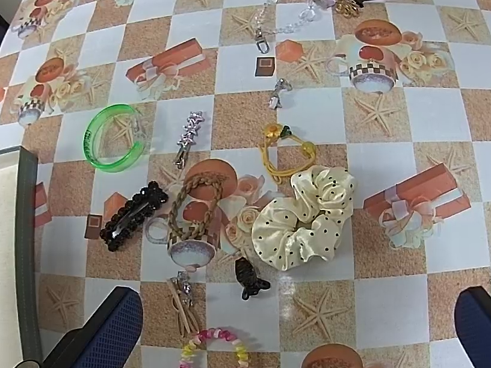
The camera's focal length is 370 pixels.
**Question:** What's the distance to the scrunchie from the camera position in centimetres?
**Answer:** 31.6 centimeters

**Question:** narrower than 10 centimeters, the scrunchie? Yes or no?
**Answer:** Yes

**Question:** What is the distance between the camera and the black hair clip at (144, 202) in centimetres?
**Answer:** 33.8 centimeters

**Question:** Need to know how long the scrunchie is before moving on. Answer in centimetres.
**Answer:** 9.4 centimeters

